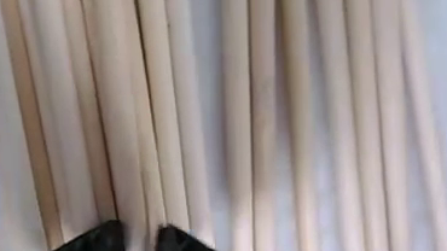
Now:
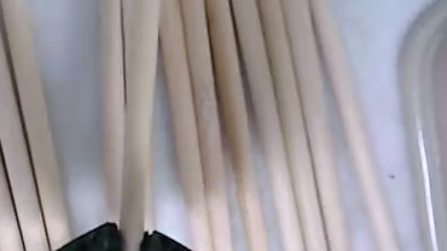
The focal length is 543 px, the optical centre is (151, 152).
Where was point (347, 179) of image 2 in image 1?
[413, 187]
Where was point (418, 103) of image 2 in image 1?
out of view
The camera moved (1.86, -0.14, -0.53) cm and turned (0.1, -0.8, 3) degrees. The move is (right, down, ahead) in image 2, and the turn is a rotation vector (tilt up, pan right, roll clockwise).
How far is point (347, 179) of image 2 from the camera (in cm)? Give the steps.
In image 1: (413, 187)
Lens distortion: small
Without the rotation = (413, 187) rotated by (-0.1, 0.8, -3) degrees = (424, 174)
Shift in x = 424 - 347 = 77 px
Pixels from centre = 424 - 151 = 273 px
Depth = (focal length × move right - pixels from centre × move ahead) / shift = (543 × 1.86 - 273 × (-0.53)) / 77 = (1009.98 - (-144.69)) / 77 = 1154.67 / 77 = 15.0 cm
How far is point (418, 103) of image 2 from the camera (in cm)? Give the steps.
In image 1: out of view, so can't triangulate
Depth by eye ≈ 14.8 cm
